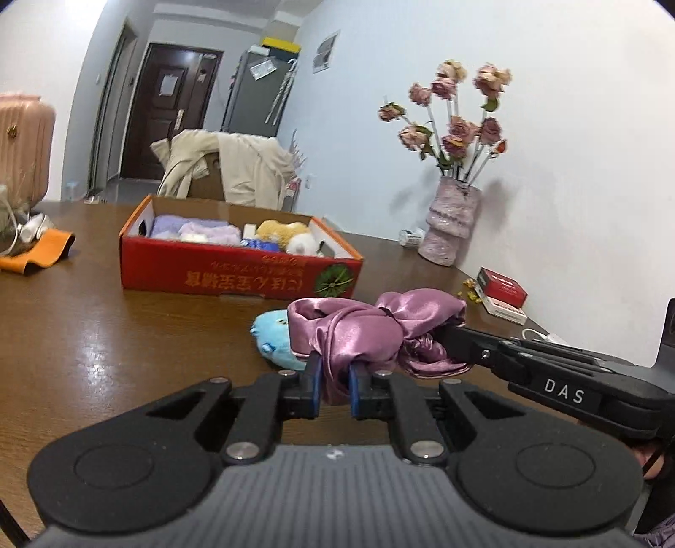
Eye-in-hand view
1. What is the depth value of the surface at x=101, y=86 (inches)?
Approximately 81.1 inches.
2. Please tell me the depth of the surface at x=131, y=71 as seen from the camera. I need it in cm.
Its depth is about 281.8 centimeters.
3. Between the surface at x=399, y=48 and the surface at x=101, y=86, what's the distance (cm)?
The distance is about 297.6 centimeters.
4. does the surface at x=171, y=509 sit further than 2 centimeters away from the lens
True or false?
true
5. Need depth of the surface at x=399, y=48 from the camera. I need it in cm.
The surface at x=399, y=48 sits about 117.6 centimeters away.
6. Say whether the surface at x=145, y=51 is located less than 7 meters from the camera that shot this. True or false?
true
